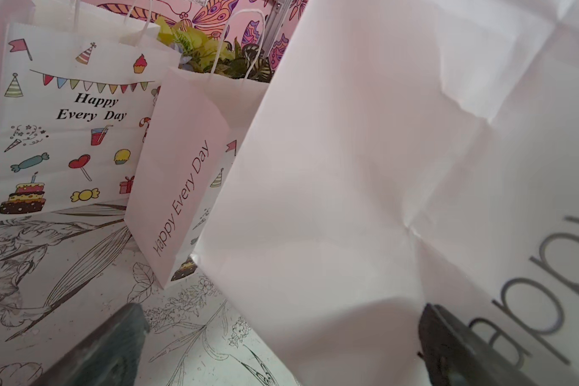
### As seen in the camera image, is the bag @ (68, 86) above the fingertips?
yes

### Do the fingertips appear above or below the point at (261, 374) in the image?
above

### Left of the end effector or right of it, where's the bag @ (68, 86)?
left

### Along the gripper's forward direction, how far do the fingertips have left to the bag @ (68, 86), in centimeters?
about 28.6 cm

